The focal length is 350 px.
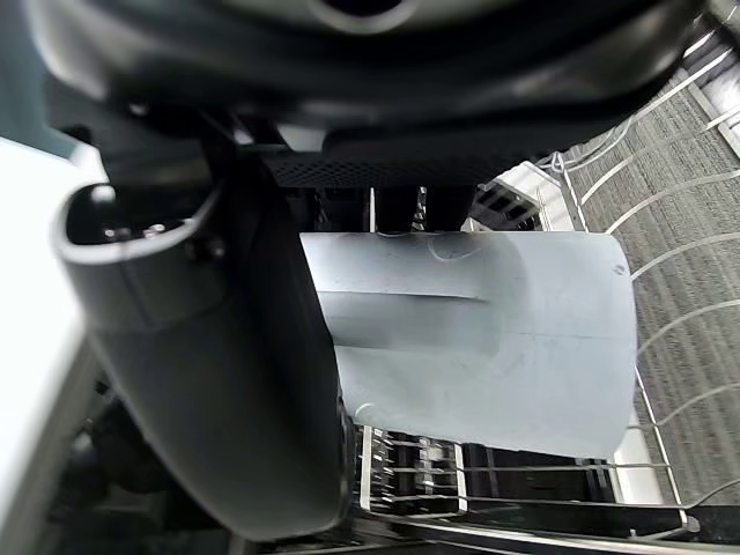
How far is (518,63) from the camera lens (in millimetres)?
45

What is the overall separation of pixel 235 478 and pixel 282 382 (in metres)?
0.021

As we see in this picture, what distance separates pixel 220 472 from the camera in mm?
62

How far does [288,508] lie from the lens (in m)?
0.071

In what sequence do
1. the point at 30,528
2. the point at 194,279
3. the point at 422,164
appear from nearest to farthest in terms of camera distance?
the point at 194,279
the point at 422,164
the point at 30,528

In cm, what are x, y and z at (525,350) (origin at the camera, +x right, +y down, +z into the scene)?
(3.7, 1.7, 8.7)

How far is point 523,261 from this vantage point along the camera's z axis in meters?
0.092

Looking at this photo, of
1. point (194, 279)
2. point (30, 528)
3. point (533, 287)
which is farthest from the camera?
point (30, 528)

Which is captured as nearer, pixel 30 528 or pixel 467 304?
pixel 467 304

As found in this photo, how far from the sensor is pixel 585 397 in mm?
85

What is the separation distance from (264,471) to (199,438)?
14mm

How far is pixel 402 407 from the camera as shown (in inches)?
3.84

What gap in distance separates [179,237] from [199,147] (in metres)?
0.013

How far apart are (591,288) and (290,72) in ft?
0.275

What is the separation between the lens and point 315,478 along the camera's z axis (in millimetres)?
70

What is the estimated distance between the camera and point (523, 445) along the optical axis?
0.093 metres

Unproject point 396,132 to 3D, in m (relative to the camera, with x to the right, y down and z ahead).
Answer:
(0.003, -0.023, 0.054)

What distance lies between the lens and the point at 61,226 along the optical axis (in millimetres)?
47

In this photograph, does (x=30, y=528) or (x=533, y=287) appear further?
(x=30, y=528)

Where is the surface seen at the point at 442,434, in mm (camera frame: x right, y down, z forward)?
(19, 44, 99)

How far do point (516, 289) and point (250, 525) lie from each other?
80 mm

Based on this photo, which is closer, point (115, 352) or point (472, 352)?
point (115, 352)

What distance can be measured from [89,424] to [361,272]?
0.194 metres
